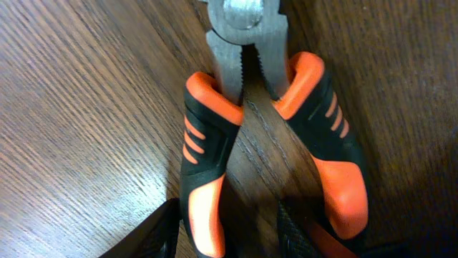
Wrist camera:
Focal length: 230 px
Before grasping the pliers, what lateral and vertical alignment move is needed, in centimetres? Answer in a sentence.
Go 0.5cm right and 7.1cm up.

Quick one: depth of the pliers, in centimetres? Tell me briefly.
Looks like 5.6cm.

